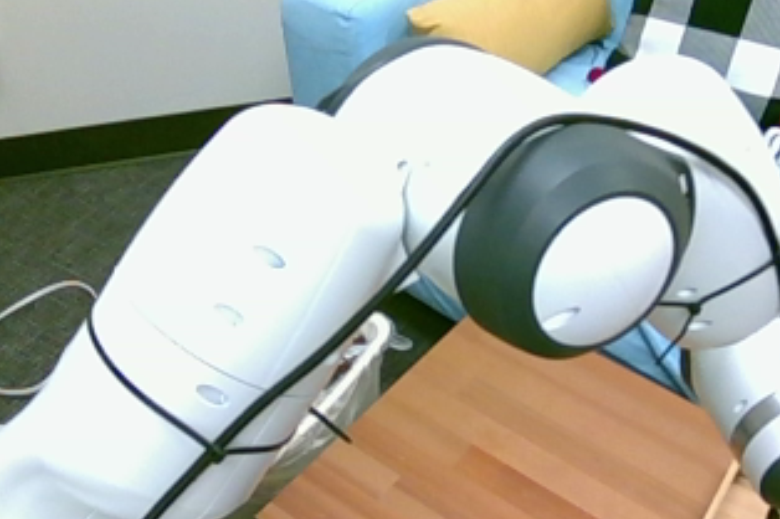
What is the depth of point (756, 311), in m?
0.54
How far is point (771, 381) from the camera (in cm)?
72.9
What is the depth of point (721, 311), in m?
0.54
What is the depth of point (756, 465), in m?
0.72
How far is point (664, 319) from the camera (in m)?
0.56
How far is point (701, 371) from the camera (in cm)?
77.1
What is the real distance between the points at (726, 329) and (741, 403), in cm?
20.9
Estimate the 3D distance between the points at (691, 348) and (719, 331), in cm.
2.9
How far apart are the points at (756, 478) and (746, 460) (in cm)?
1.5
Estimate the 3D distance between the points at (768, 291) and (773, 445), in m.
0.21
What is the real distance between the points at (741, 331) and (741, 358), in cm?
21.2
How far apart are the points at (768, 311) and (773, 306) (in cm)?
0.4
